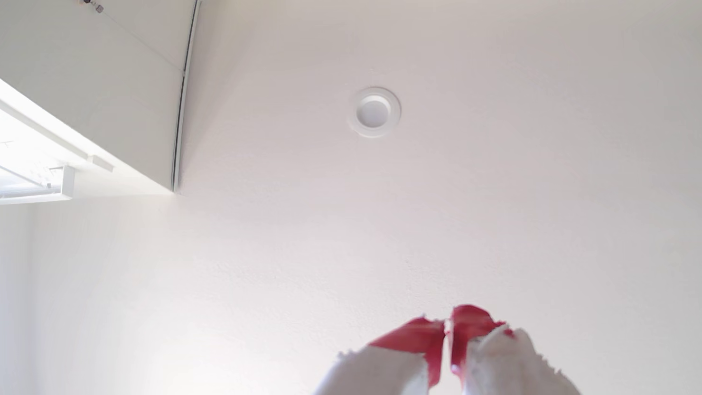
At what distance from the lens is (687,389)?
168.8 cm

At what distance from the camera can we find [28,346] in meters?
2.246

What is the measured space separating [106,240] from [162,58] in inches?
30.91

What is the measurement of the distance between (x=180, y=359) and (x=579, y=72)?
1844 millimetres

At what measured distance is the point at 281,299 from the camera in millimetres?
2036

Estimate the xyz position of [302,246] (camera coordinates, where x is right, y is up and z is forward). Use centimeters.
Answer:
(-17.1, -17.1, 205.6)

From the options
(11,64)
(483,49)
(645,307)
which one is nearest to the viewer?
(11,64)

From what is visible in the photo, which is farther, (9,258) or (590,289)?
(9,258)

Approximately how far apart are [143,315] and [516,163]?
1524 millimetres

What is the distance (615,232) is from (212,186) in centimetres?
147.7

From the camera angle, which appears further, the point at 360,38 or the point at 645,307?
the point at 360,38

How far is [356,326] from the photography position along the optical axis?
77.40 inches

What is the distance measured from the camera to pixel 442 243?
77.18 inches

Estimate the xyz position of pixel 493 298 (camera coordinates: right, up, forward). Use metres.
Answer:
(0.471, -0.339, 1.892)

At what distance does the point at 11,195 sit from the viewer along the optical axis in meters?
2.154

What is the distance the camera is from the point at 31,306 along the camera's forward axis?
89.61 inches

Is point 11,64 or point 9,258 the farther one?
point 9,258

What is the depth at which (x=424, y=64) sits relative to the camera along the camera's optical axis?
2096 millimetres

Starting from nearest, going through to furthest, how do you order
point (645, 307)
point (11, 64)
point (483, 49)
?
1. point (11, 64)
2. point (645, 307)
3. point (483, 49)

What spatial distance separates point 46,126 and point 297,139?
960 mm

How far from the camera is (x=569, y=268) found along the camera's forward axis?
6.100ft

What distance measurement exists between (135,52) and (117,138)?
0.315 meters

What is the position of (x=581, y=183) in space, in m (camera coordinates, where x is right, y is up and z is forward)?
(0.791, 0.053, 1.906)
